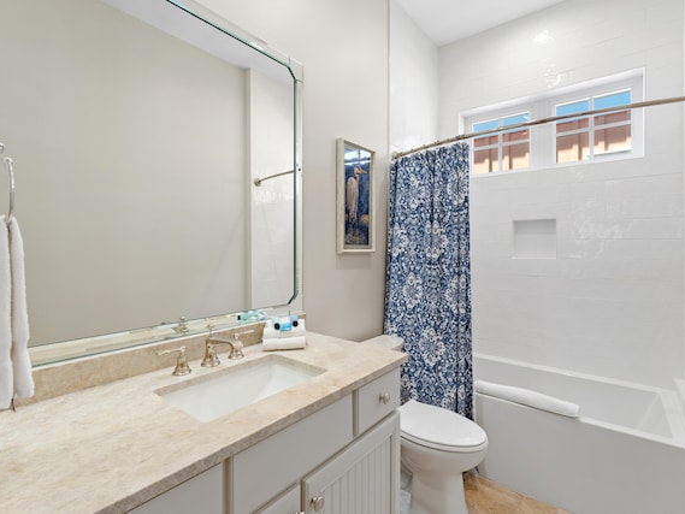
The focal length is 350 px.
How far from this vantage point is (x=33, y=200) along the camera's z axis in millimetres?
904

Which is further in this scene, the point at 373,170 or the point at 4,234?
the point at 373,170

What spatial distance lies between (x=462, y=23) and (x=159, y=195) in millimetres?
2640

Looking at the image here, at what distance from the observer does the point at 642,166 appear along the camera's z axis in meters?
2.14

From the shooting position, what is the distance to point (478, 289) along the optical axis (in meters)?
2.78

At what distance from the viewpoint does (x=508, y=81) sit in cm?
263

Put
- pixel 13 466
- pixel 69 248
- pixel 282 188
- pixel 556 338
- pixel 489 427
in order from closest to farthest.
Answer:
pixel 13 466
pixel 69 248
pixel 282 188
pixel 489 427
pixel 556 338

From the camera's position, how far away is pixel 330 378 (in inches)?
41.0

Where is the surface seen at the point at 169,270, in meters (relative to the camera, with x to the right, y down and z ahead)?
(-0.59, 0.05, 1.19)

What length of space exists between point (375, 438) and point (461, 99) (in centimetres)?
271

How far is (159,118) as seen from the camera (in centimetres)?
115

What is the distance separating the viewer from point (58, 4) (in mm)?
932

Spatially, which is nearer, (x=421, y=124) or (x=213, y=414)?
(x=213, y=414)

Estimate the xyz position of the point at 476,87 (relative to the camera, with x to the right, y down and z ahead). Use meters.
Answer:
(1.08, -1.37, 2.79)

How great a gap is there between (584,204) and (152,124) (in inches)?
99.8

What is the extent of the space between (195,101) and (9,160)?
0.61 metres

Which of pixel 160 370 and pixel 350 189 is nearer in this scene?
pixel 160 370

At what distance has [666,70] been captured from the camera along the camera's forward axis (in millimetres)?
2084

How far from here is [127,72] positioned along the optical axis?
107cm

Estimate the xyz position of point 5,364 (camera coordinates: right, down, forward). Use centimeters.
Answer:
(-61, 20, 64)

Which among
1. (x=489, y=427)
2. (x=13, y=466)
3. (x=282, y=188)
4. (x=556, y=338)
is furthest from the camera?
(x=556, y=338)

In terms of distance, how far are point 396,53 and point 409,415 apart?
232 cm

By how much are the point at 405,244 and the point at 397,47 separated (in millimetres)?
1395
